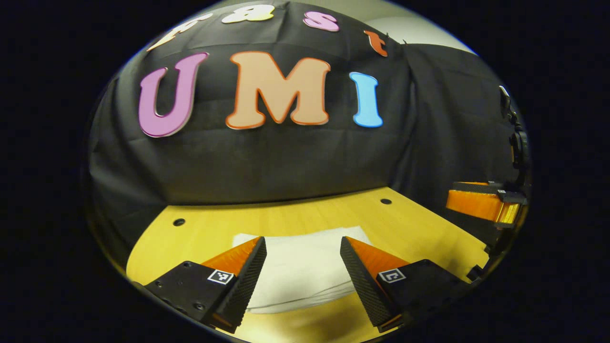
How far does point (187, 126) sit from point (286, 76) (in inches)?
14.31

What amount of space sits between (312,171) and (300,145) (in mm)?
128

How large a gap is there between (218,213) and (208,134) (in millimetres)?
341

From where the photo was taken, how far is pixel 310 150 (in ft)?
1.769

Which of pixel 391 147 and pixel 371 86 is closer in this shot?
pixel 371 86

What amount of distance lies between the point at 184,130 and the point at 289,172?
16.18 inches

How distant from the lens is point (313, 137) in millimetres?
520

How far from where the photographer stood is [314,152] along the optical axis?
54.5 centimetres

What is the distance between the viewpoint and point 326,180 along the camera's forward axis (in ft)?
2.014

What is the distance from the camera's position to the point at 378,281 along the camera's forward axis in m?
0.064

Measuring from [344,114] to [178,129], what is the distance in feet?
1.955

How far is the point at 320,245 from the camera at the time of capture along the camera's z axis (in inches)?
13.70

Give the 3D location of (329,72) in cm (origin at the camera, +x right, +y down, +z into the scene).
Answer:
(9.1, -42.2, 43.3)

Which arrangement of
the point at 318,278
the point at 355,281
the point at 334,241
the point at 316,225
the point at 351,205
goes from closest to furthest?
the point at 355,281, the point at 318,278, the point at 334,241, the point at 316,225, the point at 351,205

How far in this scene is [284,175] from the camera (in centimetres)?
54.9

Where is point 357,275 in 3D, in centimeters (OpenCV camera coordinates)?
(4.0, 8.6, 8.5)

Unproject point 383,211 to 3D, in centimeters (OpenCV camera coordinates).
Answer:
(31.6, 16.8, 53.8)

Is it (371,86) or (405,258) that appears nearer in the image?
(405,258)

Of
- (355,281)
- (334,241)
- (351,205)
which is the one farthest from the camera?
(351,205)

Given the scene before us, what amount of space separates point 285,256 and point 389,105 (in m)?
0.783

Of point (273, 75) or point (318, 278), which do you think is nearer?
point (318, 278)

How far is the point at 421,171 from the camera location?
70.7cm

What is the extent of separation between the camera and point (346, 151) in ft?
1.929
